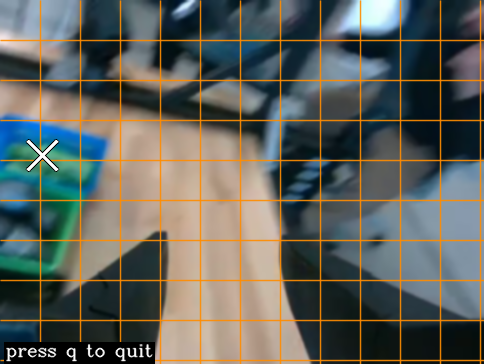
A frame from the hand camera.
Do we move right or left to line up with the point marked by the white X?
Left, I think.
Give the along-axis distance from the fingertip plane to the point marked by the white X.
Estimated 37.4 cm.
